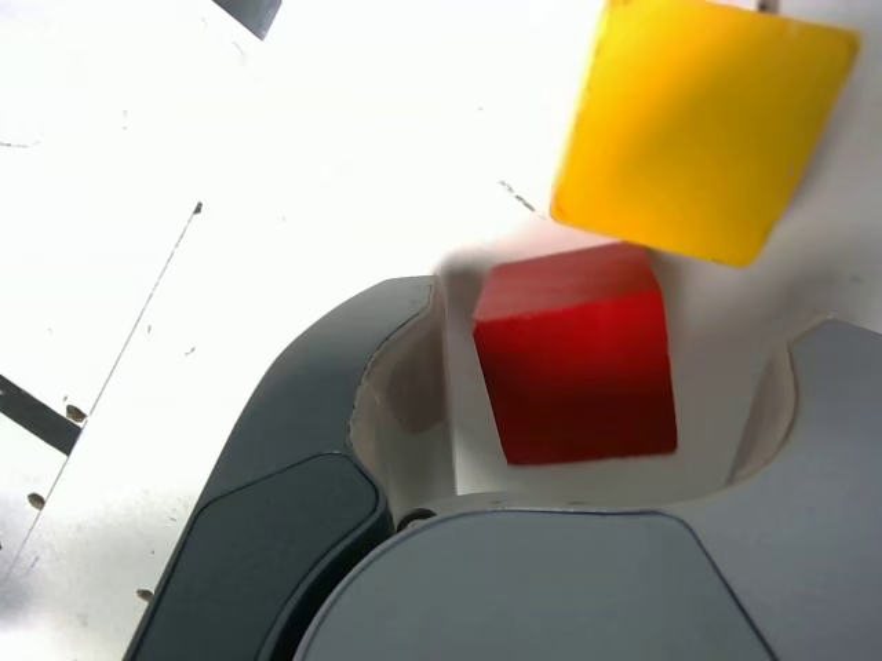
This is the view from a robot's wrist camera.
Would moving the gripper leftward in the image take it from the thin black strip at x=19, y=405 toward the small matte red cube at x=571, y=336?
No.
A person stands in front of the camera, facing it. Which of their hands, left or right, is nearer to the yellow block at x=709, y=97?
Left.
If the photo were mistakenly rotated 180 degrees and then flipped top-to-bottom, which side of centre would the thin black strip be on, right or left?
Right.
If the image is rotated 180 degrees, which side of the small matte red cube at x=571, y=336 does the yellow block at x=709, y=97 end up on: left or right?
Left.
Suppose a cable pulls the small matte red cube at x=571, y=336 and the thin black strip toward the lens at the same speed. Does the small matte red cube at x=571, y=336 arrive first?
Yes.
To bring the camera into contact with one of the yellow block at x=709, y=97 or the thin black strip, which needs more travel?
The thin black strip.
